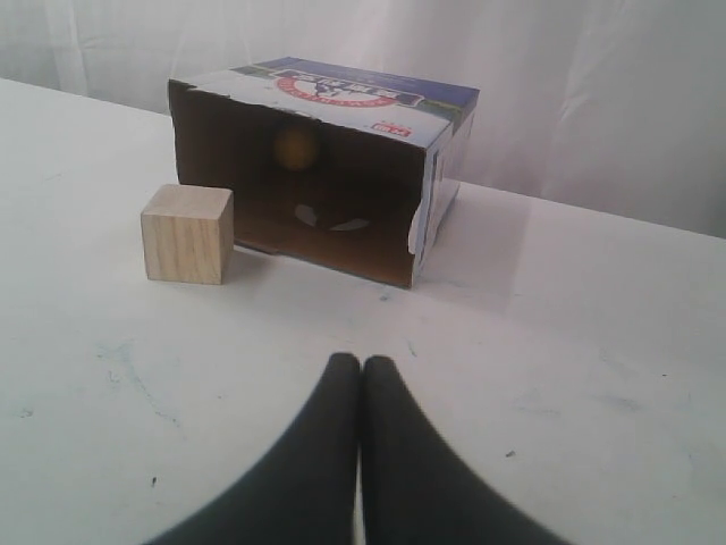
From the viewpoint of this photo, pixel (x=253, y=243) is 521 mm away.
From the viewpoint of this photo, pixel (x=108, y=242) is 506 mm away.
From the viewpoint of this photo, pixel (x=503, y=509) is 68 mm away.
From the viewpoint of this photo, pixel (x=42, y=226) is 519 mm away.
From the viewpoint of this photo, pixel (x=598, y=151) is 732 mm away.
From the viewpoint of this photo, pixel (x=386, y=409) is 92 mm away.
